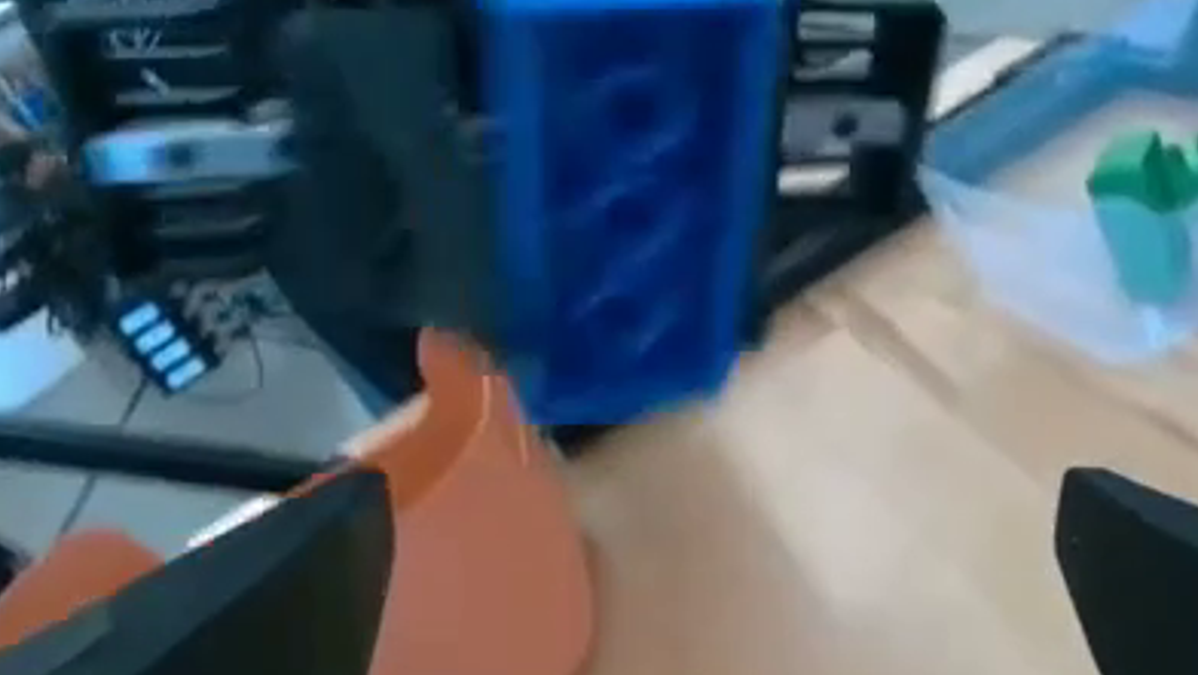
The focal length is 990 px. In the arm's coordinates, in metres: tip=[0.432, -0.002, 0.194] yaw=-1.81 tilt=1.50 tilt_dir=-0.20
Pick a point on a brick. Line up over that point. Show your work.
Brick: at (606, 175)
Where the gripper would land: below the picture
Error right in the picture ≈ -0.001 m
Error up in the picture ≈ 0.035 m
Picture right, in the arm's axes = (cos(yaw), sin(yaw)) = (cos(-1.81), sin(-1.81)) = (-0.237, -0.972)
Picture up, in the arm's axes = (-sin(yaw), cos(yaw)) = (0.972, -0.237)
Move = error right × picture right + error up × picture up = -0.001 × (-0.237, -0.972) + 0.035 × (0.972, -0.237) = (0.034, -0.007) m
Target = tip + move = (0.432, -0.002) + (0.034, -0.007) = (0.466, -0.009) m
Distance to move = √(0.034² + (-0.007)²) = 0.035 m
Lined up already (within 0.02 m)? 0.035 ≥ 0.02, so no
